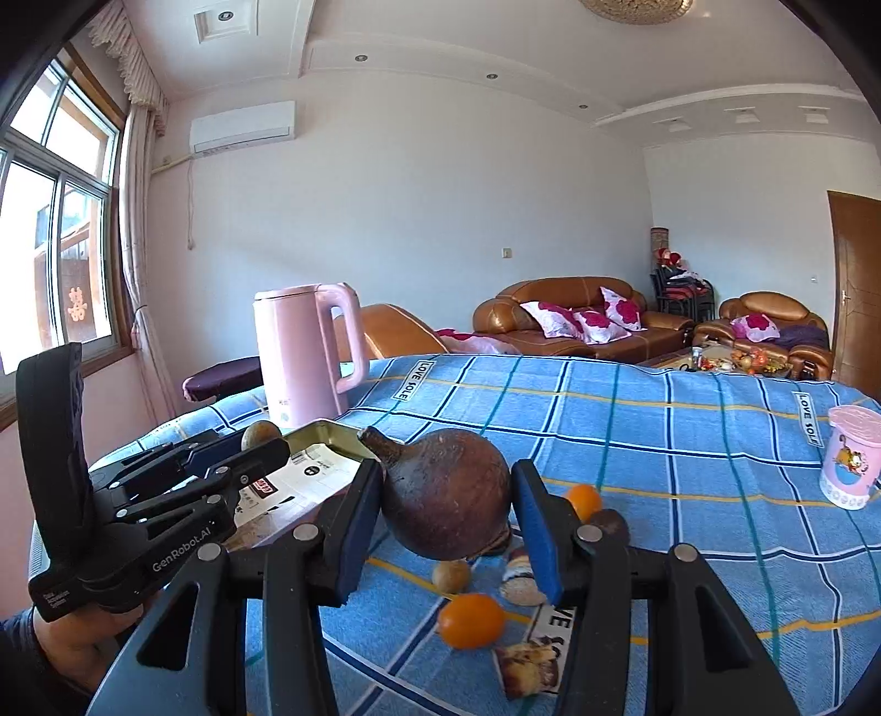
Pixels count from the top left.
<question>Planning a pinch grasp: is the large brown fruit seen at (447, 483) narrower than the 2.4 cm finger gap? (yes/no)</question>
<answer>no</answer>
<question>The large brown fruit seen at (447, 483) from the small brown fruit seen at (451, 578), distance?</question>
<answer>13.6 cm</answer>
<question>Compute the depth of the large brown fruit seen at (447, 483) in camera coordinates.</question>
<answer>10.2 cm</answer>
